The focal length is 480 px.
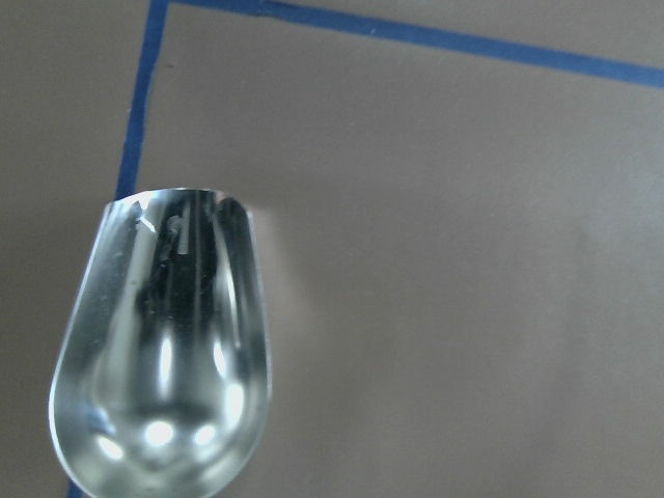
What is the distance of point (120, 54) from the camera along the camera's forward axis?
25.5 centimetres

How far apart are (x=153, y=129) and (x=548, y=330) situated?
24.1 cm

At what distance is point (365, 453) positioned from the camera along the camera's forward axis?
26.3 cm

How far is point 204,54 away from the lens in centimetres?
25.6

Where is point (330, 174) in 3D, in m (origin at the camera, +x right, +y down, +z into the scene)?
(-0.002, -0.039, 0.259)

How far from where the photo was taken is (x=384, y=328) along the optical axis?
262 millimetres

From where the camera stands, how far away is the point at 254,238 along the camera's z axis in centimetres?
25.8

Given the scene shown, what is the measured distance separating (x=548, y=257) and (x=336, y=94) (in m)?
0.146

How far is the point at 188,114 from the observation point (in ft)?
0.841

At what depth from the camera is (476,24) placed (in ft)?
0.854

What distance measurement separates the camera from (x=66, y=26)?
25.3 cm

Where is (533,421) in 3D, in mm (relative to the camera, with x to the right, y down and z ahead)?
(111, 97, 265)

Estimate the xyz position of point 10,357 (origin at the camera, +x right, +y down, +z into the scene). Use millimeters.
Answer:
(-172, 59, 255)

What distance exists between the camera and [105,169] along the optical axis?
0.838 feet

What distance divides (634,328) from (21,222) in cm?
33.9

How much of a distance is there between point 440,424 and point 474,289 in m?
0.077

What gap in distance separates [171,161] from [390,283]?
5.31 inches

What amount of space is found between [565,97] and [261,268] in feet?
0.625
